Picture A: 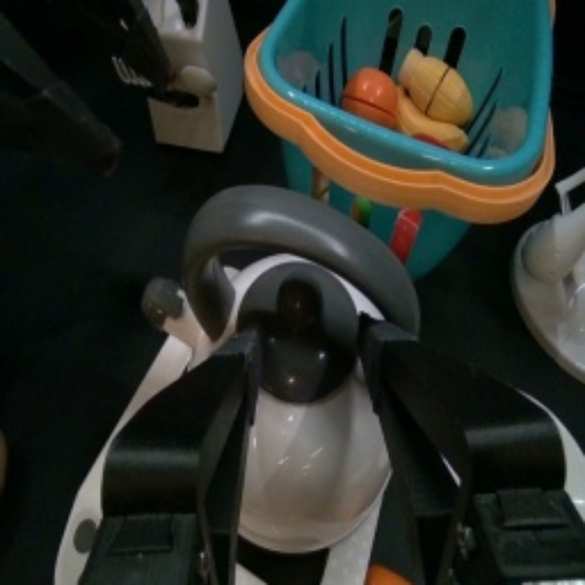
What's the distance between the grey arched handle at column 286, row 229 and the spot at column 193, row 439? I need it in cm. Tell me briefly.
That's roughly 4.9cm.
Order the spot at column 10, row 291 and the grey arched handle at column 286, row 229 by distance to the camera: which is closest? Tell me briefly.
Going with the grey arched handle at column 286, row 229.
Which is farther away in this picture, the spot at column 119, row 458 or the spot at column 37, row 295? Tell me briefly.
Looks like the spot at column 37, row 295.
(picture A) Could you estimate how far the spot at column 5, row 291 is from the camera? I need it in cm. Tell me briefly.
The spot at column 5, row 291 sits about 30.1cm away.
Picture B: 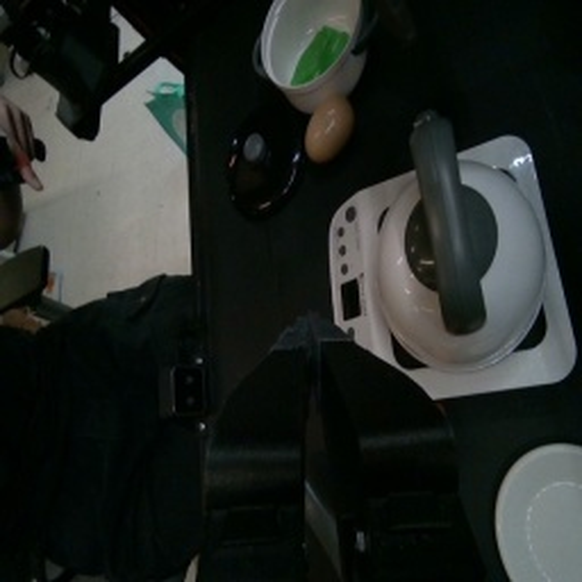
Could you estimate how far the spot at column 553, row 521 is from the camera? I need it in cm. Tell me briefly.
I'd say 25.6cm.
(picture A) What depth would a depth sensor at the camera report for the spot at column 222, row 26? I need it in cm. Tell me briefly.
Looks like 33.0cm.
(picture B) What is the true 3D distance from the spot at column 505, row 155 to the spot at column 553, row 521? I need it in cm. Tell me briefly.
22.4cm or so.
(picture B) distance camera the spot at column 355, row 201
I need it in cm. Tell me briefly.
About 37.3cm.
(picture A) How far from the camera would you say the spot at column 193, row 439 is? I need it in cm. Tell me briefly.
Around 7.5cm.
